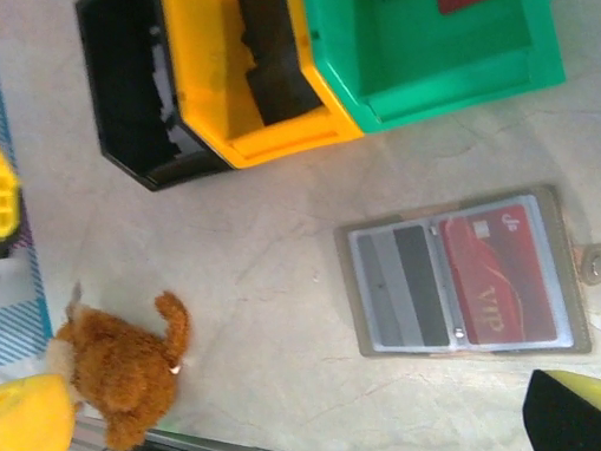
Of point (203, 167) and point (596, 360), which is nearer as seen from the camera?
point (596, 360)

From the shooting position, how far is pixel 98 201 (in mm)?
574

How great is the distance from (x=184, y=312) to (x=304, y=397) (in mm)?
162

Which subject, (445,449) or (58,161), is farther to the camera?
(58,161)

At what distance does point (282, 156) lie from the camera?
15.54 inches

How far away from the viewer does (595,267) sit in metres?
0.270

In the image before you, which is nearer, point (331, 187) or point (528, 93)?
point (528, 93)

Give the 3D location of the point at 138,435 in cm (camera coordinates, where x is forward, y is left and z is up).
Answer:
(47.0, 16.6, -21.5)

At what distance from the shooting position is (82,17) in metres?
0.406

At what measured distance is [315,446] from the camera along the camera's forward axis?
417mm

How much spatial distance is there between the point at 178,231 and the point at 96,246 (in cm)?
17.1

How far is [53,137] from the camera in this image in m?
0.620

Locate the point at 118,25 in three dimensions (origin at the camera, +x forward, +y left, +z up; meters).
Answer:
(0.427, 0.170, 0.187)

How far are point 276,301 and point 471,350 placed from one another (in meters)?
0.175

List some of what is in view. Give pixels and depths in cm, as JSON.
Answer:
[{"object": "grey card", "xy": [403, 287], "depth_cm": 33.4}, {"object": "red credit card", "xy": [505, 275], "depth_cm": 29.4}, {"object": "card holder", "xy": [462, 274], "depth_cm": 30.9}]

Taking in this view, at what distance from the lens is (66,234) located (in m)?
0.635

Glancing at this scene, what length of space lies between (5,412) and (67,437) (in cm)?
2.4

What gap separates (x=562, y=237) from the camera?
277mm
